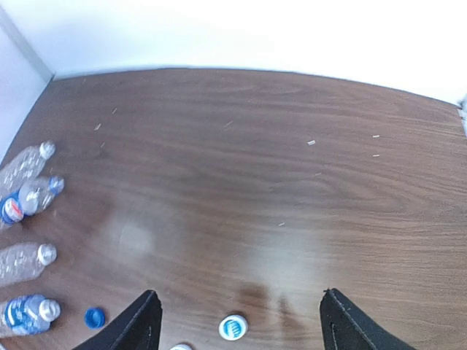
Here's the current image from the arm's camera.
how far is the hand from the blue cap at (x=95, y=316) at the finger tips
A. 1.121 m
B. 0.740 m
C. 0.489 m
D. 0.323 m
D
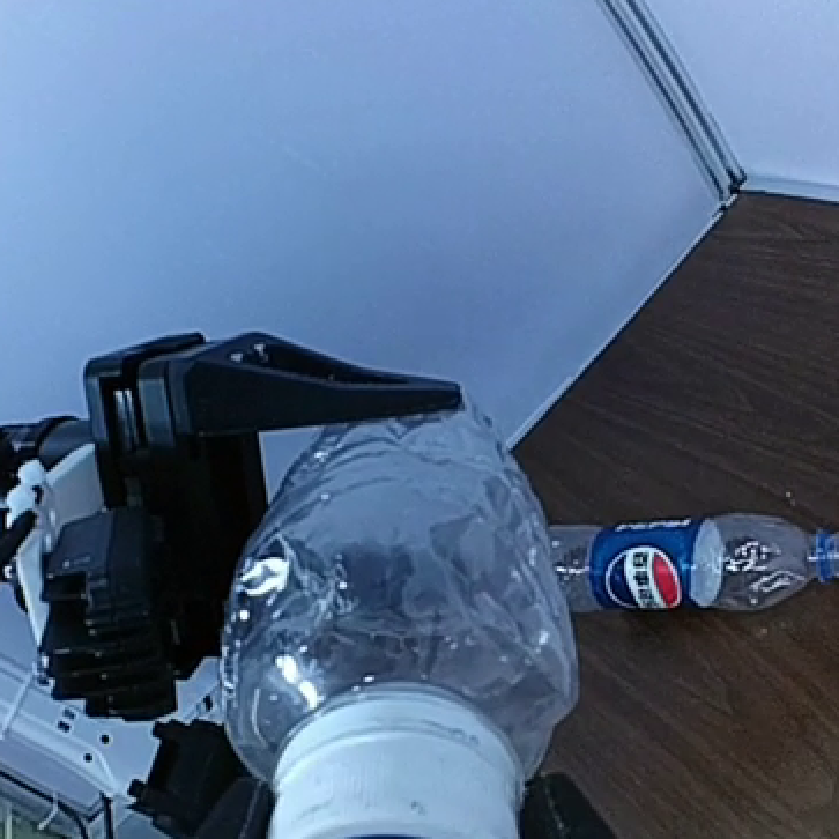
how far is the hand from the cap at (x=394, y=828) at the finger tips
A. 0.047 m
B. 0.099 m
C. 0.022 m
C
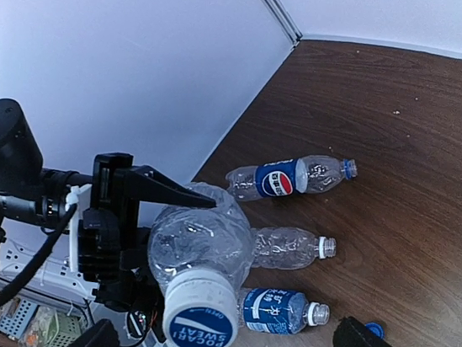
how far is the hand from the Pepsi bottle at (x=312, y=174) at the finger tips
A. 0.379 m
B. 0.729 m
A
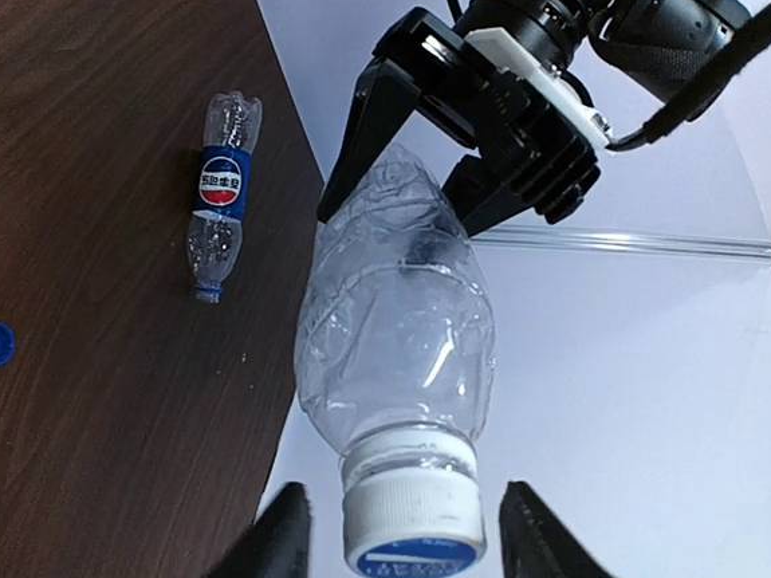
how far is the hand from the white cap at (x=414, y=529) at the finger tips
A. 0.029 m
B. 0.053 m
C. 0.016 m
C
